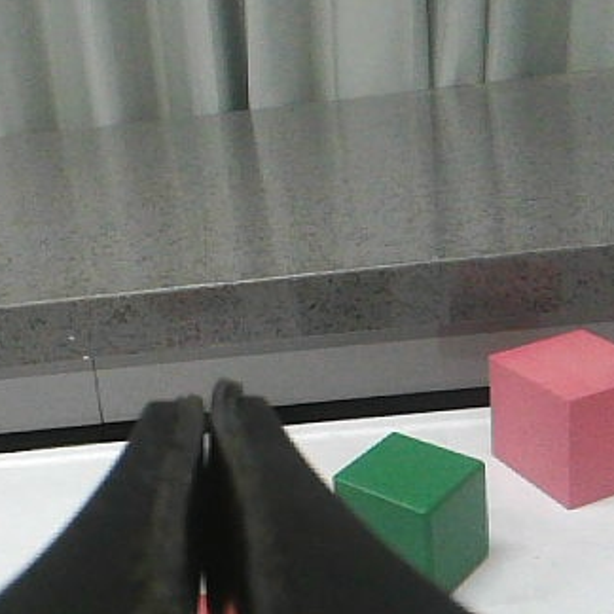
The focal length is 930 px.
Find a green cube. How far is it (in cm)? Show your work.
Pixel: (415, 493)
Opposite edges: (376, 445), (486, 555)
Span in pixels = √((486 - 376)² + (555 - 445)²) = 156 px
Real span ≈ 6.8 cm
Distance from the camera = focal length × real span / span in pixels = 930 × 6.8 / 156 = 40.5 cm
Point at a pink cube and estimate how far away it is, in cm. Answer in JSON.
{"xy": [578, 404], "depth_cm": 44.6}
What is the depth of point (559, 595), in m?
0.406
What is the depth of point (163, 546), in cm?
8.2
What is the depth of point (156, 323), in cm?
55.2
